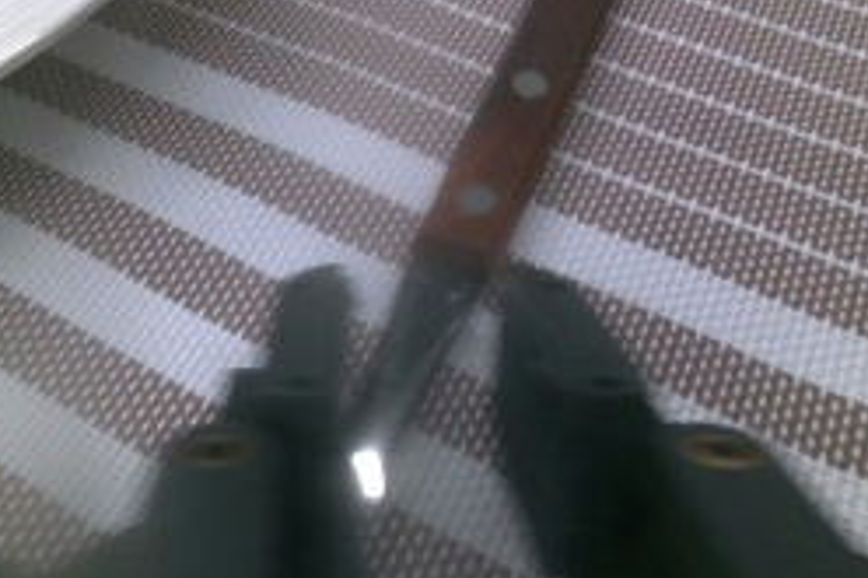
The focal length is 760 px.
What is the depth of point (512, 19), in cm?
15.1
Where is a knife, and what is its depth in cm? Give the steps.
Pixel: (495, 152)
Opposite edges: (449, 171), (525, 208)
Size in the image = √((525 - 449)² + (208 - 171)²) = 85 px
Real size ≈ 1.4 cm
Distance = focal length · real size / size in the image = 760 · 1.4 / 85 = 12.5 cm
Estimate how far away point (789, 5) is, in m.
0.151
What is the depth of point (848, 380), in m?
0.110
